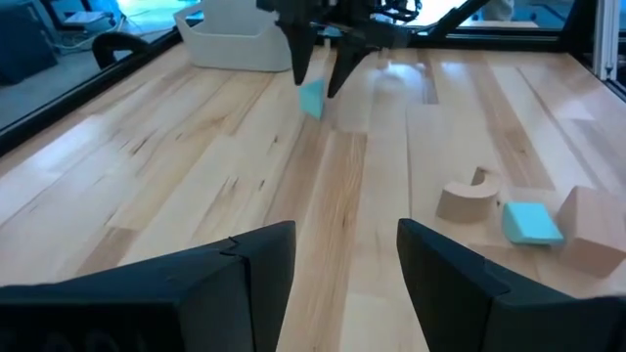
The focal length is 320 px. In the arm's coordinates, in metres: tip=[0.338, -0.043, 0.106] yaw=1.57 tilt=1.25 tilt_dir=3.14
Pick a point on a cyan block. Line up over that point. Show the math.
Cyan block: pixel (529, 228)
Spot straight below the gripper: below the picture
Error right in the picture ≈ 0.150 m
Error up in the picture ≈ 0.088 m
Picture right, in the arm's axes = (cos(yaw), sin(yaw)) = (cos(1.57), sin(1.57)) = (0.001, 1.000)
Picture up, in the arm's axes = (-sin(yaw), cos(yaw)) = (-1.000, 0.001)
Move = error right × picture right + error up × picture up = 0.150 × (0.001, 1.000) + 0.088 × (-1.000, 0.001) = (-0.088, 0.150) m
Goal = tip + move = (0.338, -0.043) + (-0.088, 0.150) = (0.250, 0.107) m
Length of the move = √((-0.088)² + 0.150²) = 0.174 m
Already lined up (within 0.02 m)? 0.174 ≥ 0.02, so no
